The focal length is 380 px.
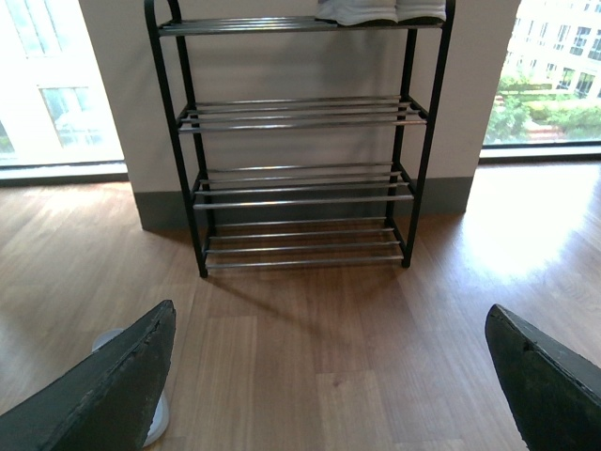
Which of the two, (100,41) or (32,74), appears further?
(32,74)

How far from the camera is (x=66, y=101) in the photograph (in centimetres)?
123.2

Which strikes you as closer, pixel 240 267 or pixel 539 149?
pixel 240 267

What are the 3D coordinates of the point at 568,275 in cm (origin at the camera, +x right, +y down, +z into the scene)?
(63.9, 11.0, 88.3)

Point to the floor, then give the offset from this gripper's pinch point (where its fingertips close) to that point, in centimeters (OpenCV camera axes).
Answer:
(202, 409), offset (-17.2, 27.7, 52.0)

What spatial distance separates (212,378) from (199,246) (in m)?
0.305

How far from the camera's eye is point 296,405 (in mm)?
624

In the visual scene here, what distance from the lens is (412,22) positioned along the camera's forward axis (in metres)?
0.580

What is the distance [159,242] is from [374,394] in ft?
2.252

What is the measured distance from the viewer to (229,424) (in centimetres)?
59.9

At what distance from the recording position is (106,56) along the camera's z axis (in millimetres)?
826

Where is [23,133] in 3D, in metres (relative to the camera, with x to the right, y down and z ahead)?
(-0.964, -0.334, 1.289)

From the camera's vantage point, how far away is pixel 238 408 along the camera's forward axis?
2.038ft

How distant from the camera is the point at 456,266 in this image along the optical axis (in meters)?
0.915

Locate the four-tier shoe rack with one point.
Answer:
(296,141)

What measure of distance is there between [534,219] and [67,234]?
136.1 cm

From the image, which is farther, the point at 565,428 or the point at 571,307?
the point at 571,307

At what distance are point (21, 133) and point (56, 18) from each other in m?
0.432

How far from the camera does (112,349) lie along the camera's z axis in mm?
77
